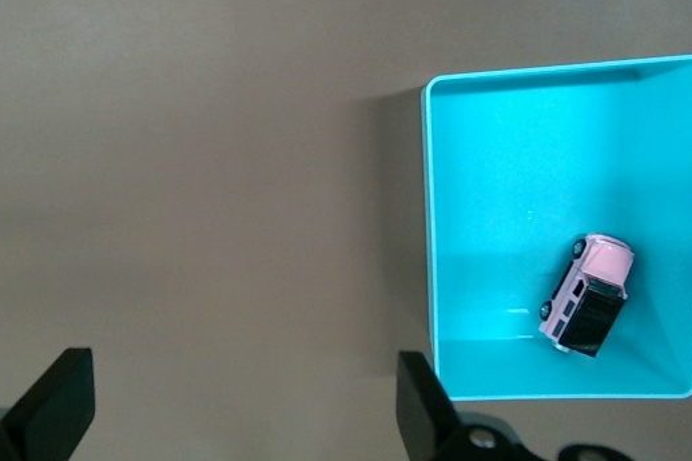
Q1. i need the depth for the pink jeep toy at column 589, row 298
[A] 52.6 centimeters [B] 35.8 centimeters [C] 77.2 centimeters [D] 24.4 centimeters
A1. [A]

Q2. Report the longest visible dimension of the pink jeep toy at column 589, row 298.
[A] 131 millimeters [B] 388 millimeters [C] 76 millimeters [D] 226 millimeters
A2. [A]

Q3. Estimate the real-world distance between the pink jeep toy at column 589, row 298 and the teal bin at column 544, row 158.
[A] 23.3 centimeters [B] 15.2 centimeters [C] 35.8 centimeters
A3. [B]

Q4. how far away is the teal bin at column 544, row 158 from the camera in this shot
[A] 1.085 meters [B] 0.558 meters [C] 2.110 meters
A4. [B]

